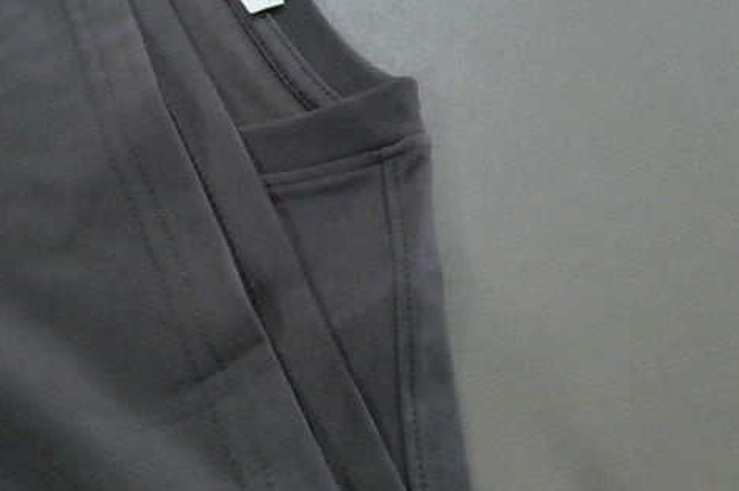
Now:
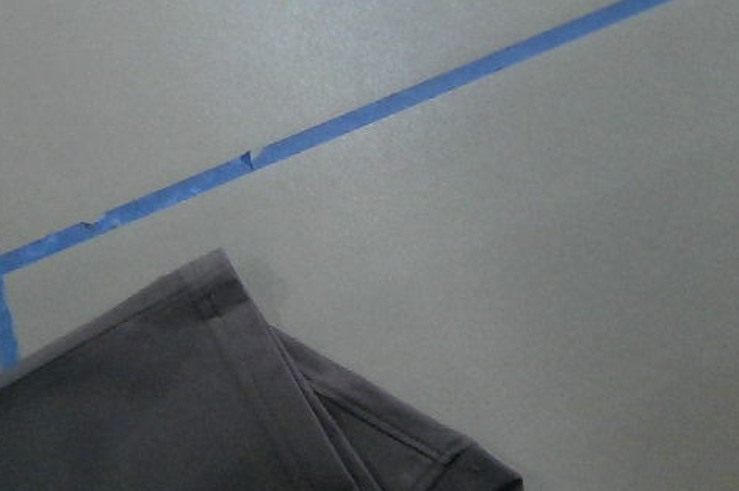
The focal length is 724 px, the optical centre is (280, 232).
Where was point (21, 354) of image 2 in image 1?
out of view
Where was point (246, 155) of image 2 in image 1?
out of view
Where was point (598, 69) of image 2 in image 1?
out of view
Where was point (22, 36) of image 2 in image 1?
out of view
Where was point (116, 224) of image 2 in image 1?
out of view
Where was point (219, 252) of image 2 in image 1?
out of view
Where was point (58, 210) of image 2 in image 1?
out of view
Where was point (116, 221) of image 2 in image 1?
out of view
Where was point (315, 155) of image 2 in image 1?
out of view
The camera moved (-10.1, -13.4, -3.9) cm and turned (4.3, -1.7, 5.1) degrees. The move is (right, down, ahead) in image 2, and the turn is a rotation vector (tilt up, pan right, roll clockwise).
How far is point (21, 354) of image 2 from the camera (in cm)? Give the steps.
Same point in image 1: out of view, so can't triangulate
Estimated depth ≈ 31.1 cm
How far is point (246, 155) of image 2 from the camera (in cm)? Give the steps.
Same point in image 1: out of view, so can't triangulate
Estimated depth ≈ 33.8 cm
